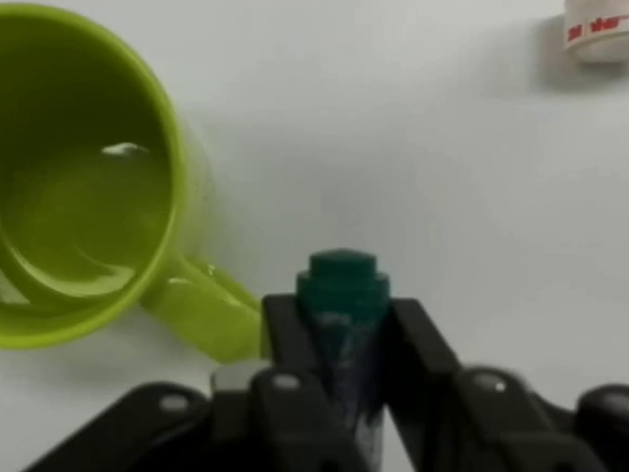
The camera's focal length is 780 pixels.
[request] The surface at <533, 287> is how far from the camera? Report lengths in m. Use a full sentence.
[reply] The camera sees the surface at <533, 287> at a depth of 0.290 m.
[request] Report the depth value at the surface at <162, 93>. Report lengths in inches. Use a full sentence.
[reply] In camera coordinates, the surface at <162, 93> has a depth of 7.4 in.
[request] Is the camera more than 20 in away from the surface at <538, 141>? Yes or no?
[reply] No
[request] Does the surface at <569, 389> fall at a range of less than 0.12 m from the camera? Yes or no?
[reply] No
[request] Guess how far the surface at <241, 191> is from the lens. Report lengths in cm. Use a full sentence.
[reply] The distance from the camera to the surface at <241, 191> is 28.4 cm.
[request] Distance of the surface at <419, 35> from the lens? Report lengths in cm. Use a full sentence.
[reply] From the lens, the surface at <419, 35> is about 28.8 cm away.
